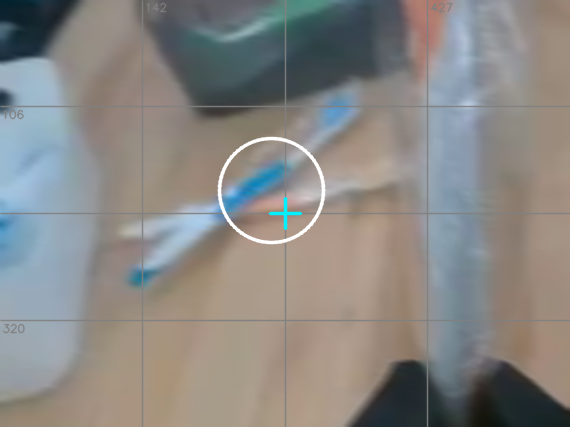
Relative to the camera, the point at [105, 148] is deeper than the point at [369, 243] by 5 inches.
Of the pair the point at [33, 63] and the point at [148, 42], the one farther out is the point at [148, 42].
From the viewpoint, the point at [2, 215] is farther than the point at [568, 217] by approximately 3 inches.
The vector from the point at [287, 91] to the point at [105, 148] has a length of 5 inches.
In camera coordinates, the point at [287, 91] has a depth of 20 inches.
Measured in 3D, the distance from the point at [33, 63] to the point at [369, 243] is 9 inches.
